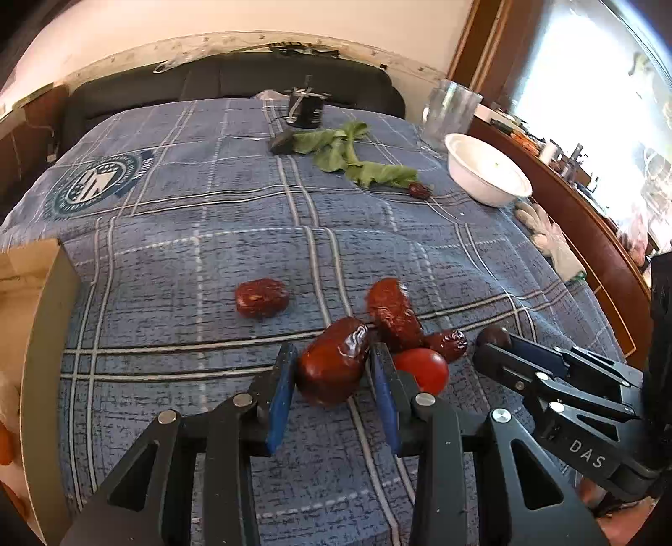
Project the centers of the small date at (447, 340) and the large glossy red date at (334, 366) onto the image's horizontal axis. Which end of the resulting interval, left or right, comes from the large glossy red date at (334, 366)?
left
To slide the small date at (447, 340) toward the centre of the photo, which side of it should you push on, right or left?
right
